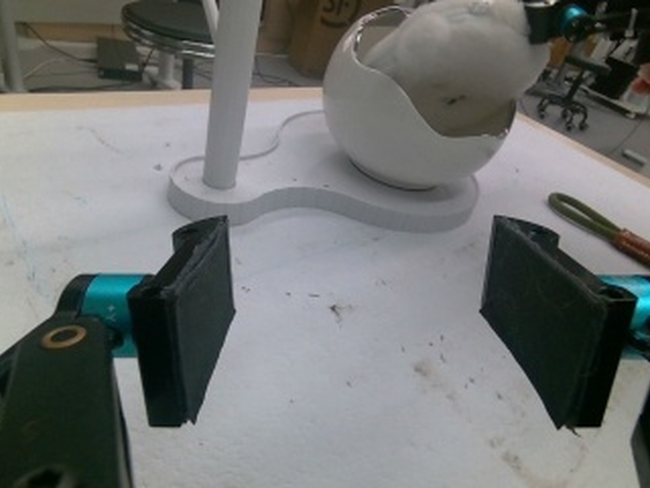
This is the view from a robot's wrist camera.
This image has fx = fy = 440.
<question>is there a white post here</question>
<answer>Yes.</answer>
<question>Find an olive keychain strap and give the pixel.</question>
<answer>[600, 230]</answer>
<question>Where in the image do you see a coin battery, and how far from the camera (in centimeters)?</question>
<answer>I can't spot any coin battery.</answer>
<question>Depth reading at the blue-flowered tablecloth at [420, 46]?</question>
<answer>The camera can't see the blue-flowered tablecloth from here.</answer>
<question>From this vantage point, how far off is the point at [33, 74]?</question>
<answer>Roughly 177.8cm.</answer>
